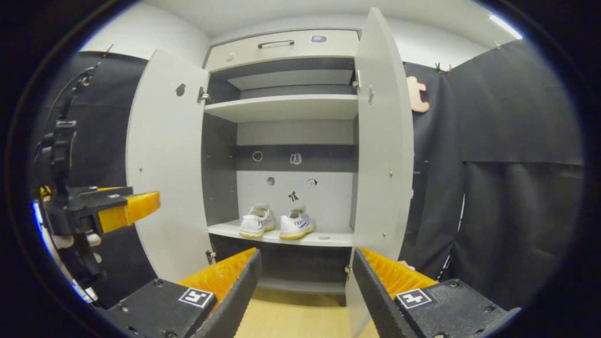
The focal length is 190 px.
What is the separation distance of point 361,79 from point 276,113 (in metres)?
0.334

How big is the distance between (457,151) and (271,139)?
1047 millimetres

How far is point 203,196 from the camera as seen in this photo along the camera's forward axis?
523 mm

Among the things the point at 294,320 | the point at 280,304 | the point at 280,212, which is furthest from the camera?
the point at 280,212

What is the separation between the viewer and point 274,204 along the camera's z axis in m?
0.759

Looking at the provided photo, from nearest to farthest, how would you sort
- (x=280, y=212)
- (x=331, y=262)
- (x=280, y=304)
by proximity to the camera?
(x=280, y=304), (x=331, y=262), (x=280, y=212)

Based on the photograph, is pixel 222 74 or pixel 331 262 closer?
pixel 222 74

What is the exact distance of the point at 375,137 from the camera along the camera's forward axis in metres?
0.299

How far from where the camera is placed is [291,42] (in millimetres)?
444

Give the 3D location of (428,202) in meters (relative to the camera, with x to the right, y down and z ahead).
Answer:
(0.736, 0.206, 0.868)

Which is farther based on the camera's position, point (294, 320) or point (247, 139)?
point (247, 139)

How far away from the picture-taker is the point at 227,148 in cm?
69.1

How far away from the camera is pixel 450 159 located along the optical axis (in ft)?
2.695

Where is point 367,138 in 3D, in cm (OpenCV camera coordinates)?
(13.7, -7.3, 36.1)

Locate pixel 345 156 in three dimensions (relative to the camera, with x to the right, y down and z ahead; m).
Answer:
(0.175, -0.056, 0.703)

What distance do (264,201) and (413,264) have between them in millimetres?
1044

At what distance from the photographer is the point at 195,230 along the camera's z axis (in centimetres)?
45.8

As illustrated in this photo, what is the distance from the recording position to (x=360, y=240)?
0.368m

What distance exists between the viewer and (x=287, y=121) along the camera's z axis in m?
0.732

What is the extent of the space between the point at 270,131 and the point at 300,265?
2.014 ft

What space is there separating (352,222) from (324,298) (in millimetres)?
358

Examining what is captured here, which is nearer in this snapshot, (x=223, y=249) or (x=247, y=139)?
(x=223, y=249)

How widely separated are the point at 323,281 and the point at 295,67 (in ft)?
2.659
